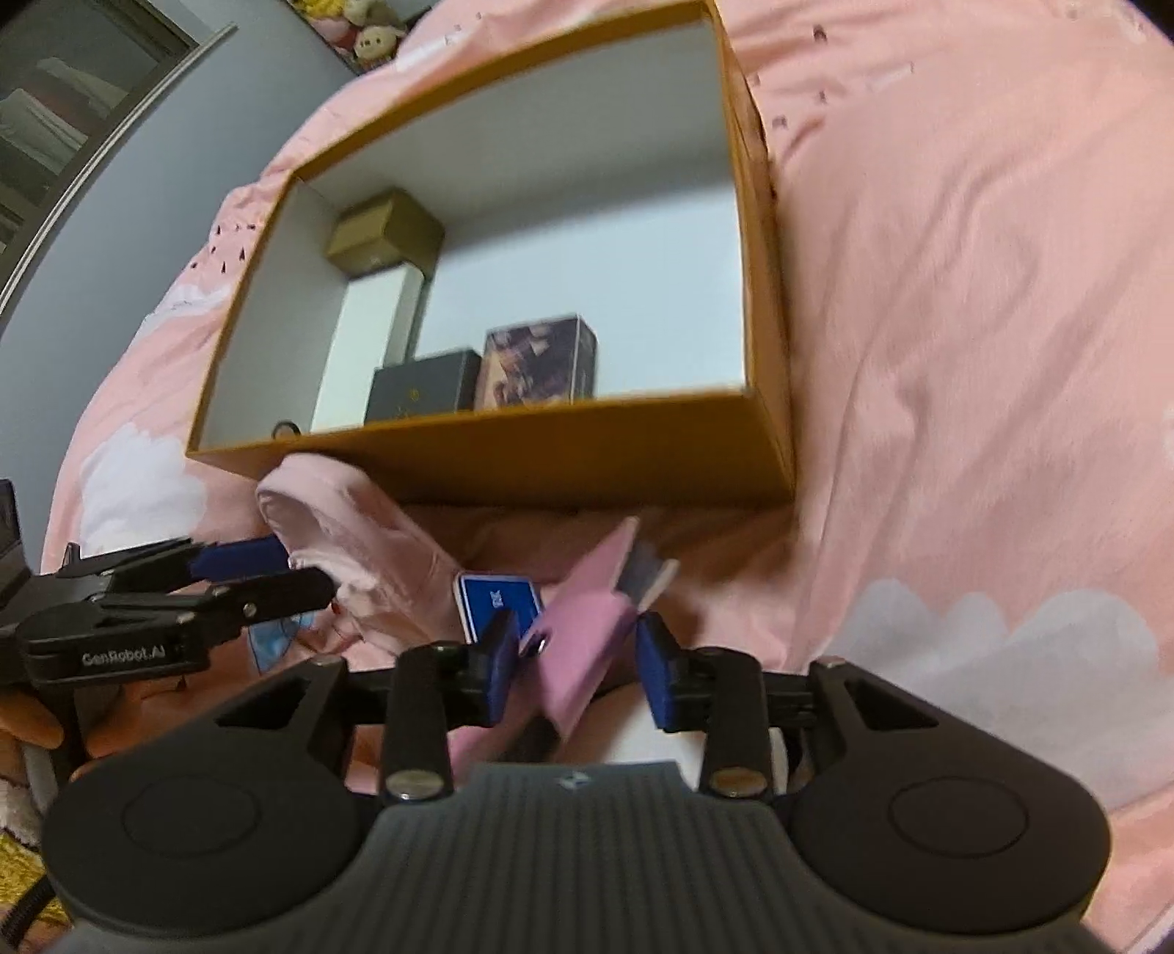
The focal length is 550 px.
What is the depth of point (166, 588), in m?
0.210
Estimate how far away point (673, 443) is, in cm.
16.2
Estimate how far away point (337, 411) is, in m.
0.325
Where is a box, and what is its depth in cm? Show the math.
Position in the image: (544, 362)
Endpoints: (480, 367), (595, 356)
Span in pixels = sqrt((595 - 480)^2 + (367 - 356)^2) = 116 px
Actual span ≈ 6.1 cm
Depth = focal length * actual span / span in pixels = 550 * 6.1 / 116 = 28.9 cm
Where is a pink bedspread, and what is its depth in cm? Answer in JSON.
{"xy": [976, 187], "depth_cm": 13.0}
